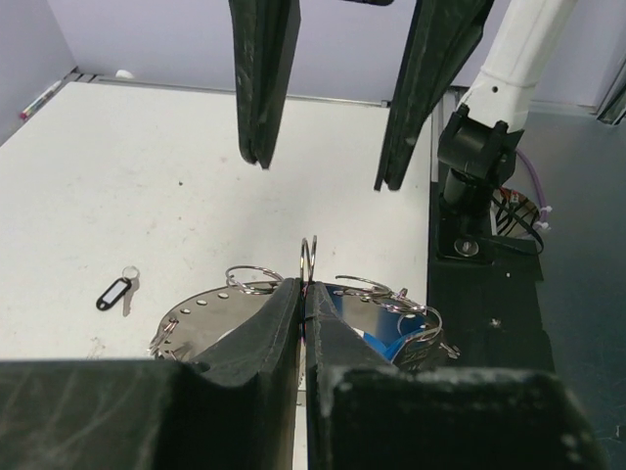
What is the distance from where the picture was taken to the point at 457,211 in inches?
22.08

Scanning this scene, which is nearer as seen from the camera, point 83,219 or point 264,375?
point 264,375

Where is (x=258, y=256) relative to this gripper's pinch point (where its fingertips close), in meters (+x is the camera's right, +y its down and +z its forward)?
(-0.066, 0.008, 0.392)

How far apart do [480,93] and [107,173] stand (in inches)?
21.27

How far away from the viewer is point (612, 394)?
414mm

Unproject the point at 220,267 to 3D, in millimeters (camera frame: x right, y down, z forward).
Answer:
(-115, 41, 530)

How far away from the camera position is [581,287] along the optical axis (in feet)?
1.630

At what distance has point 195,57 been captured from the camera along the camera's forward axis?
0.831m

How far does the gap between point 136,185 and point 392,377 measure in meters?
0.665

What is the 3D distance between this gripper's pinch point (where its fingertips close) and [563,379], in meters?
0.399

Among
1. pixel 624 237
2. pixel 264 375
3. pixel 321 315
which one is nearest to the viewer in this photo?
pixel 264 375

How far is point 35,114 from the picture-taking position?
0.769 meters

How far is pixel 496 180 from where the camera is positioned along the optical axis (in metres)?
0.488

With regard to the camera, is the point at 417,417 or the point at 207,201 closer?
the point at 417,417

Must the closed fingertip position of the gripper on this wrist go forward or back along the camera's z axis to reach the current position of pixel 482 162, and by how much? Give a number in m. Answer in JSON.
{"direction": "forward", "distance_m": 0.319}

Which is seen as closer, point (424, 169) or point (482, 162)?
point (482, 162)

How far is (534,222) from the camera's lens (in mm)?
561

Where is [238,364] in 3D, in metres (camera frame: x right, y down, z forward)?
(-0.013, 0.023, 0.075)

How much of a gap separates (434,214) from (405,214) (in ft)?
0.129

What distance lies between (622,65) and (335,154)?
1.571ft

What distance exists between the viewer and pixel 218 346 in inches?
3.42

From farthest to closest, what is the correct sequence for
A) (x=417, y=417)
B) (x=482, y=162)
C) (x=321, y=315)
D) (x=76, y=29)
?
(x=76, y=29) → (x=482, y=162) → (x=321, y=315) → (x=417, y=417)

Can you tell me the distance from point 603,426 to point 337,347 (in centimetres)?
44.3

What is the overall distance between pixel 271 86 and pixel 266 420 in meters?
0.097

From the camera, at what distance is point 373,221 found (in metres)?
0.575

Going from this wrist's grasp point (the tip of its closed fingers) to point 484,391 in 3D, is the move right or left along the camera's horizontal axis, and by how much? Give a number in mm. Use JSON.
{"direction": "right", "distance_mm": 16}

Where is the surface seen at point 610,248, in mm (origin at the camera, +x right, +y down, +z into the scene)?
(384, 17, 534)
